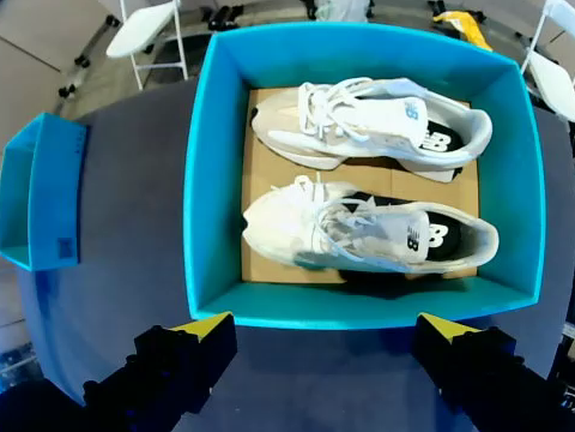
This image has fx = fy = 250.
Which lies at a shorter distance from the camera: the shoes at (285, 226) or the spot at (167, 286)?
=> shoes at (285, 226)
Which is nearer in depth, the spot at (332, 207) or the spot at (303, 340)?
=> spot at (332, 207)
I need the actual distance from the shoes at (285, 226) to the spot at (349, 129), not the on-screen one. (Unit: mm) Number only.
=> 120
I'd like the distance from the camera to the spot at (298, 105). (Unit: mm) Number only.
=> 264
camera to the spot at (357, 257) distance pls
(Unit: mm) Number only.
=> 228
